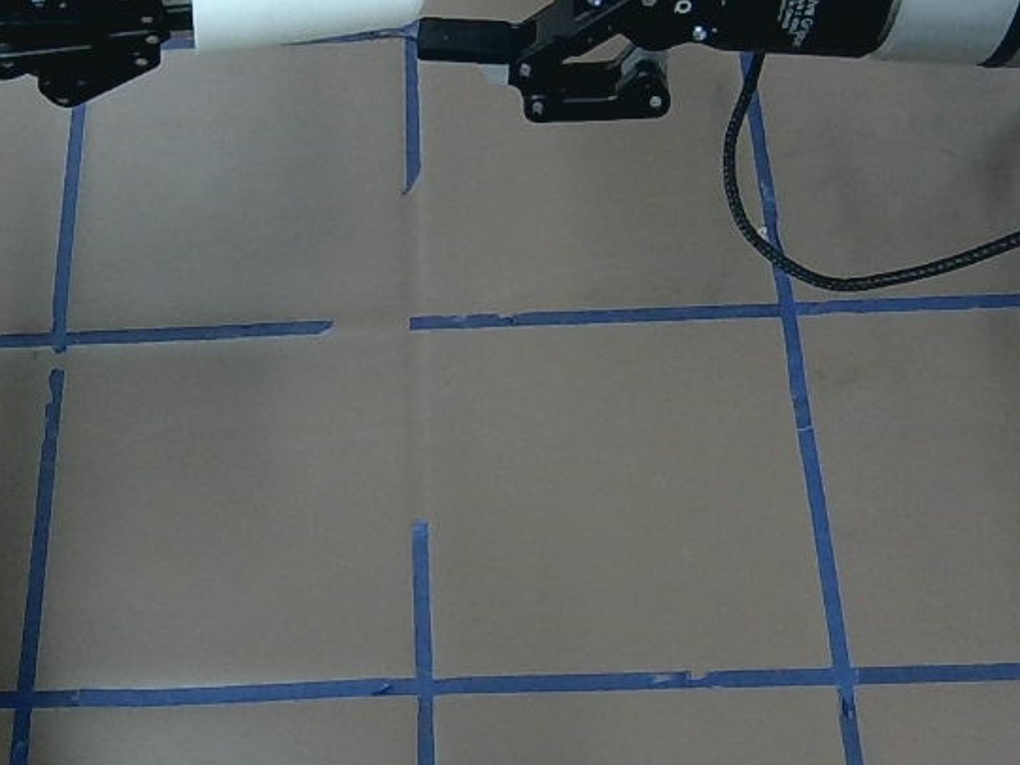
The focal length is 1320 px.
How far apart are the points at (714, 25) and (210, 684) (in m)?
0.498
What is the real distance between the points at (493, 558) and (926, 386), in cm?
30.0
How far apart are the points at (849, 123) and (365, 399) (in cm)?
39.7
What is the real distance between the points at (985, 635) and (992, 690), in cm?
3.1
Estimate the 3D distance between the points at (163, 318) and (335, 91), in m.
0.211
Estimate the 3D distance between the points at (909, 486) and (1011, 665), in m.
0.119
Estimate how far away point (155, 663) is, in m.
0.799
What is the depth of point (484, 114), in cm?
94.7
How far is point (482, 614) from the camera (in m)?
0.799
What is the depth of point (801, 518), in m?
0.815
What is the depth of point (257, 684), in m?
0.793
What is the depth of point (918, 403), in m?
0.838
